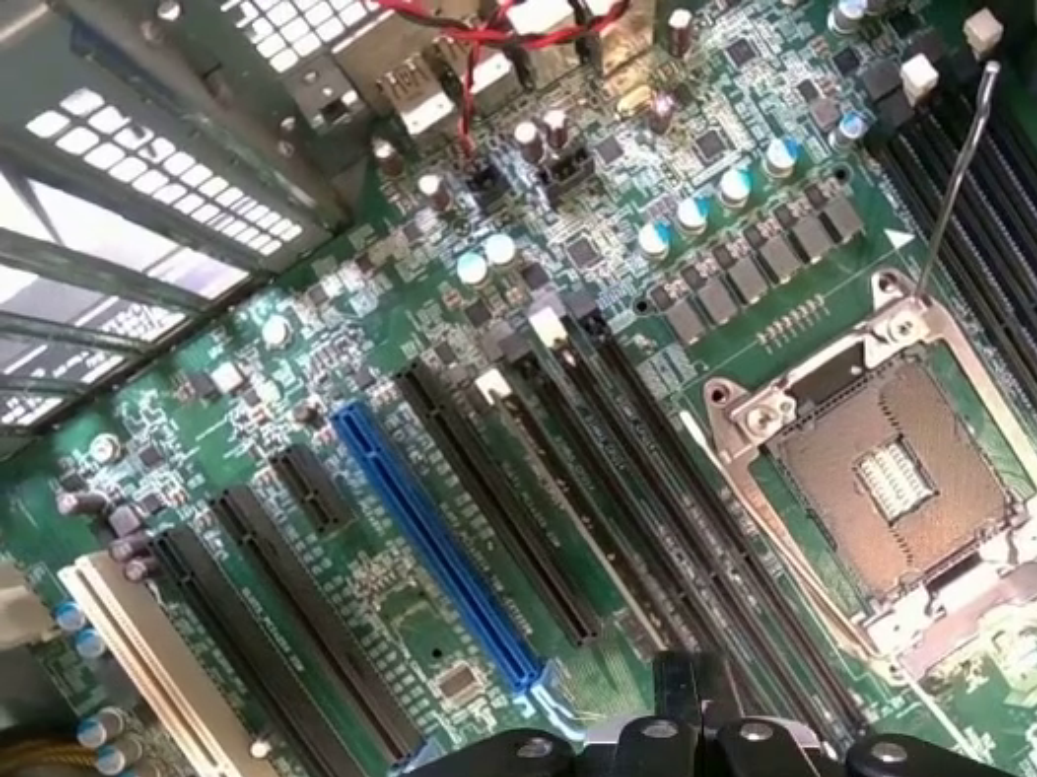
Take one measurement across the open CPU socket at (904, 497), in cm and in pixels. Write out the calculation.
Physical span ≈ 8.5 cm
Edge pixels: (813, 356), (981, 616)
Span in pixels = √((981 − 813)² + (616 − 356)²) = 310 px
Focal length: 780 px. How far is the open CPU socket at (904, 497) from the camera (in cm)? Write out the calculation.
Depth = focal length × physical span ÷ span in pixels = 780 × 8.5 ÷ 310 = 21.4 cm
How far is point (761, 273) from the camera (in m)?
0.214
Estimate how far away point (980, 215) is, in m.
0.212
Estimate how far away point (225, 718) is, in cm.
21.3
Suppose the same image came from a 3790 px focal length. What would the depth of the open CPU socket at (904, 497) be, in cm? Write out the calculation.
Depth = focal length × physical span ÷ span in pixels = 3790 × 8.5 ÷ 310 = 103.9 cm
